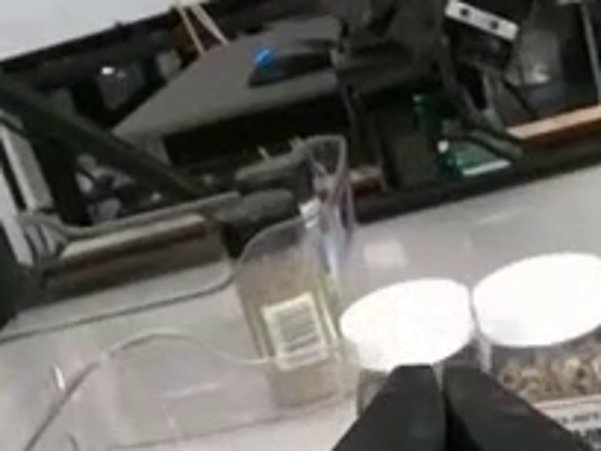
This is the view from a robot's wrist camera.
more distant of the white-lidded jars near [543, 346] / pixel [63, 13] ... Pixel [63, 13].
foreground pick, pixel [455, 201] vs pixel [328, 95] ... Pixel [455, 201].
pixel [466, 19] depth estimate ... 602 mm.
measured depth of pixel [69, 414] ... 588 mm.
